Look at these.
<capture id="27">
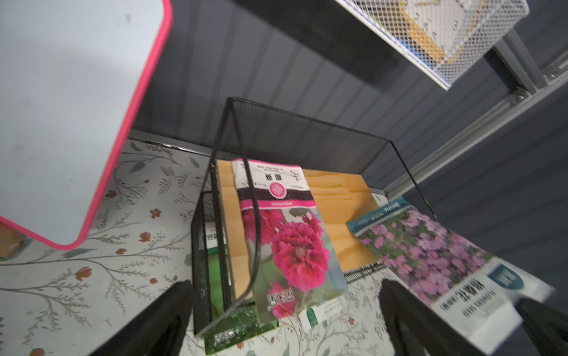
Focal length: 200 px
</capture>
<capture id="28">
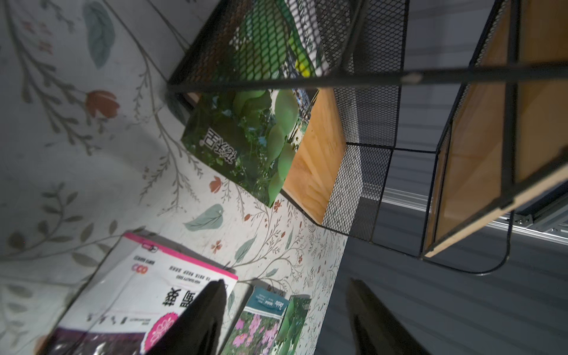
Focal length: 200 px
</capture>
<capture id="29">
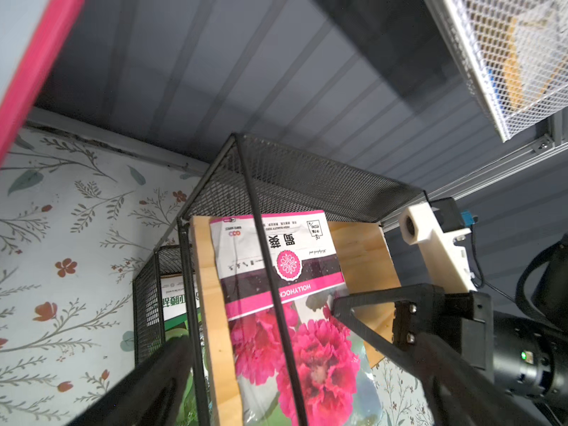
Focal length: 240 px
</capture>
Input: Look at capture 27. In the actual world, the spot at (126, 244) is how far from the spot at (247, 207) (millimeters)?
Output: 215
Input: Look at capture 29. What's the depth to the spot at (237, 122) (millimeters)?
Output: 379
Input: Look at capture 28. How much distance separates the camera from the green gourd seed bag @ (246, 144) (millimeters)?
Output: 142
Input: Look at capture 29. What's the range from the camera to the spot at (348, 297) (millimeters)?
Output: 203
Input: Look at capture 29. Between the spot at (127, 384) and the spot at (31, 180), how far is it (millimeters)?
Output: 308
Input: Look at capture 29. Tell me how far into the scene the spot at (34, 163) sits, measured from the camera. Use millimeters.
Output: 278
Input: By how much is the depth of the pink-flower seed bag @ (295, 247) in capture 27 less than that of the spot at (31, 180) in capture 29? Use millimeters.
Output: 44
